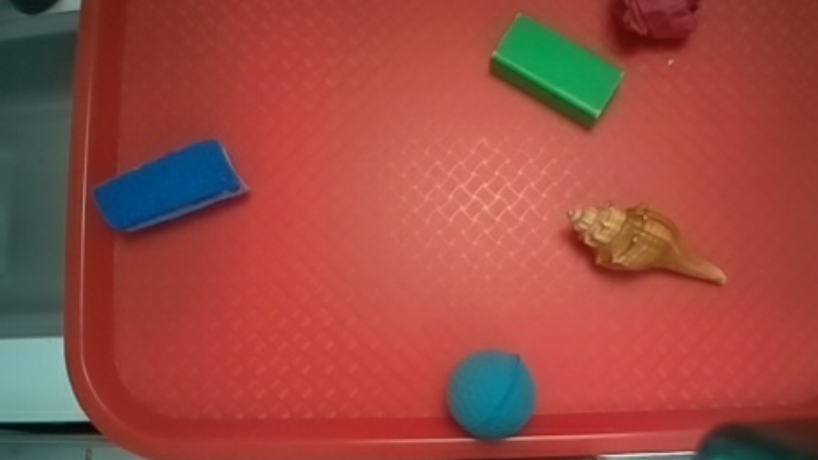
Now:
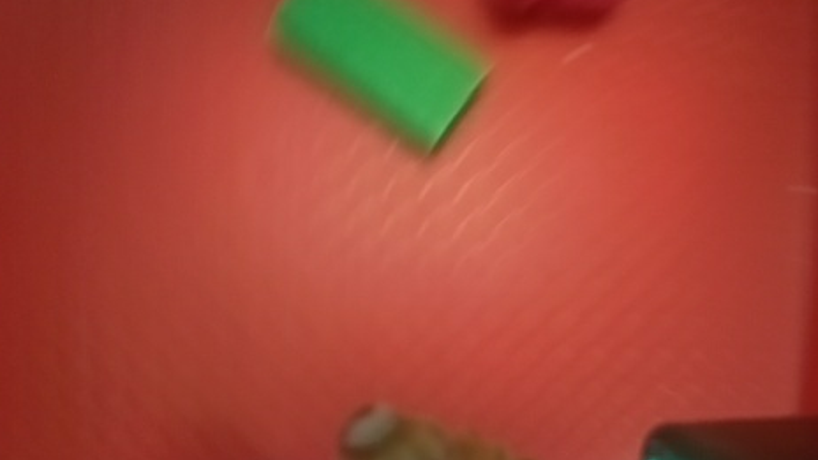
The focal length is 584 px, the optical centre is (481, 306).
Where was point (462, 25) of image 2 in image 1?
[601, 52]
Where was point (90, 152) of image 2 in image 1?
[381, 142]
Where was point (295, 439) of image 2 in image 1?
[517, 313]
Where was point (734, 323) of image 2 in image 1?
[792, 222]
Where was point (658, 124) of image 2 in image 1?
[727, 100]
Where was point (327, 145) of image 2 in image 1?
[525, 129]
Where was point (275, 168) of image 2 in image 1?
[495, 144]
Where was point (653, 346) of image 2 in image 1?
[740, 240]
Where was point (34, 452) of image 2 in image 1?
[347, 333]
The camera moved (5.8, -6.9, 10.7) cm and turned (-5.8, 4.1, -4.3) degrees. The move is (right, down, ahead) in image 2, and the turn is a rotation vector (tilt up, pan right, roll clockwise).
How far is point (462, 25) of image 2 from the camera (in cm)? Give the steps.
Same point in image 1: (601, 52)
Lens distortion: small
Corrected for the turn = (601, 52) rotated by (5.8, -4.1, 4.3) degrees = (584, -9)
Parallax in x = 584 - 462 = 122 px
Pixels from centre = 584 - 481 = 103 px
Depth = (focal length * move right - pixels from centre * move ahead) / parallax = (584 * 5.8 - 103 * 10.7) / 122 = (3387.2 - 1102.1) / 122 = 2285.1 / 122 = 18.7 cm
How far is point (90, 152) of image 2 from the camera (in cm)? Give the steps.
Same point in image 1: (381, 142)
Lens distortion: too large to triangulate
Estimated depth ~ 17.6 cm
